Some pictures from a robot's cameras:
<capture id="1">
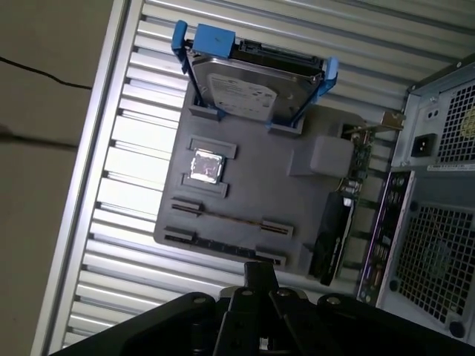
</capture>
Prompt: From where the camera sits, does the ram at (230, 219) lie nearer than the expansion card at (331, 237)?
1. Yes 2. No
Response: 2. No

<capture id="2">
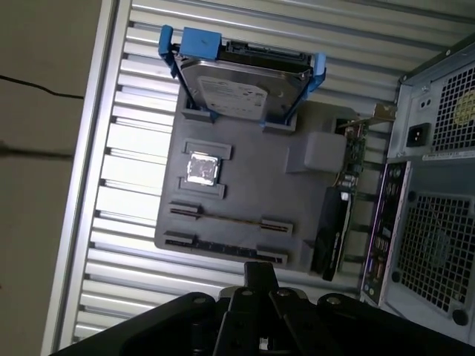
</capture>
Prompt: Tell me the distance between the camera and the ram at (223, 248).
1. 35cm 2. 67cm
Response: 1. 35cm

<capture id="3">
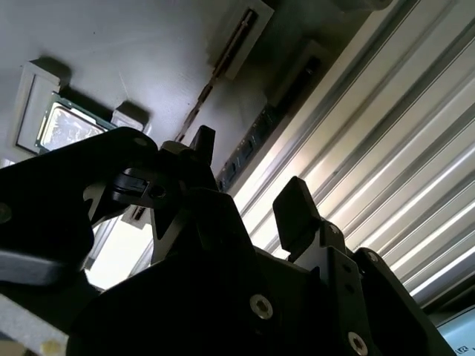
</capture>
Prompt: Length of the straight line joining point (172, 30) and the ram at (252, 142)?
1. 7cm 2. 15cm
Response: 1. 7cm

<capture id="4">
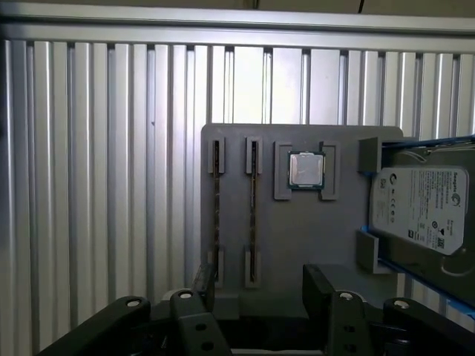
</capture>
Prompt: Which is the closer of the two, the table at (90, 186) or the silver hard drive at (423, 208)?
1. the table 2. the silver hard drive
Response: 2. the silver hard drive

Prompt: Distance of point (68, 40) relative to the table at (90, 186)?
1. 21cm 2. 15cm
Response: 2. 15cm

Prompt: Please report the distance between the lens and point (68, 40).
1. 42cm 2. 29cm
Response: 2. 29cm

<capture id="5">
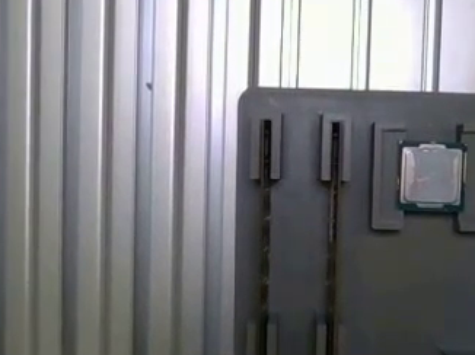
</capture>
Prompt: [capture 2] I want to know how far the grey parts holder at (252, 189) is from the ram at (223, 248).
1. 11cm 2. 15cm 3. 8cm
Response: 3. 8cm

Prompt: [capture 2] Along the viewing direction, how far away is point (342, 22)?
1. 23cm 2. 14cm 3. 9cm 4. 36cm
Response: 4. 36cm

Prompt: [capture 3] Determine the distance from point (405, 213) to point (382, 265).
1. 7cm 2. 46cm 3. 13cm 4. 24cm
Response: 3. 13cm

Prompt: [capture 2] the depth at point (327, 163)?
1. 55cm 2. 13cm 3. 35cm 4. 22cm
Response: 4. 22cm

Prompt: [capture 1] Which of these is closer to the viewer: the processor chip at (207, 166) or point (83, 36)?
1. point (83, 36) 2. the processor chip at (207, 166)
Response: 2. the processor chip at (207, 166)

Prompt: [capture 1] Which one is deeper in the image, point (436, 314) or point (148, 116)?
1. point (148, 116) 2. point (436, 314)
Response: 1. point (148, 116)

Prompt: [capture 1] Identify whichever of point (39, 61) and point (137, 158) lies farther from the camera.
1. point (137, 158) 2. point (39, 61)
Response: 2. point (39, 61)

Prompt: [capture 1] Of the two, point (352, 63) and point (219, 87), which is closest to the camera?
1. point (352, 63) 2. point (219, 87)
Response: 2. point (219, 87)

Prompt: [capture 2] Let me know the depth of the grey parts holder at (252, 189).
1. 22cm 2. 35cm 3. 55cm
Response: 2. 35cm

